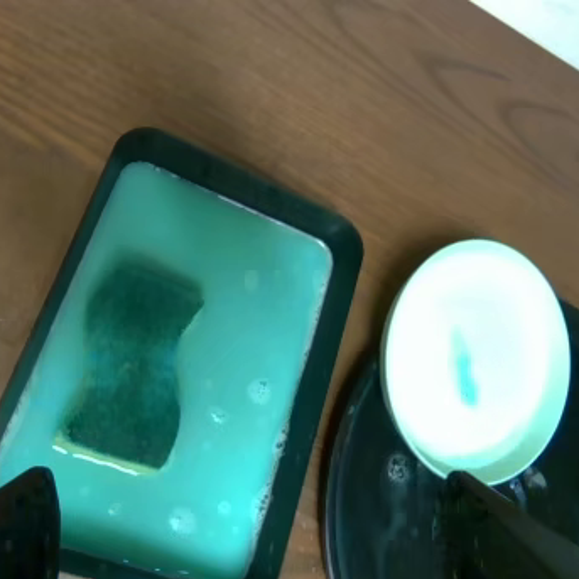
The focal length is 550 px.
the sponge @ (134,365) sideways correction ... left 73 mm
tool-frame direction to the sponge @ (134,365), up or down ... down
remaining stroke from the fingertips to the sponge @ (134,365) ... 230 mm
